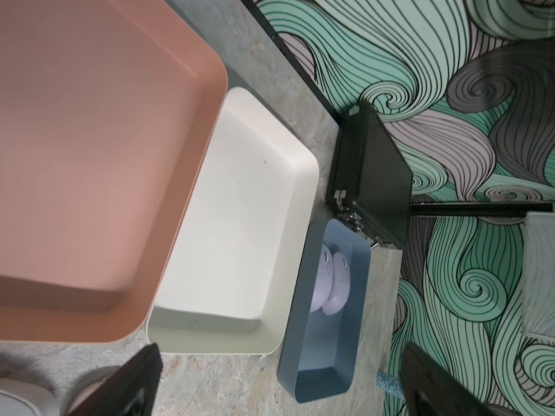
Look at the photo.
Question: In this camera frame, is the pink tray at (78, 87) above or below where the gripper is pointing, i.e. should it move up or down? Reply in plain English.
Answer: In the picture, up.

Question: In which direction and by how much should the end effector translate sideways to align with the pink tray at (78, 87) (mm)? Reply in plain English.
Answer: Probably 170 millimeters to the left.

Question: How far forward until the jaws are level with the pink tray at (78, 87) (mm)? Reply in plain English.
Answer: About 168 millimeters along the axis.

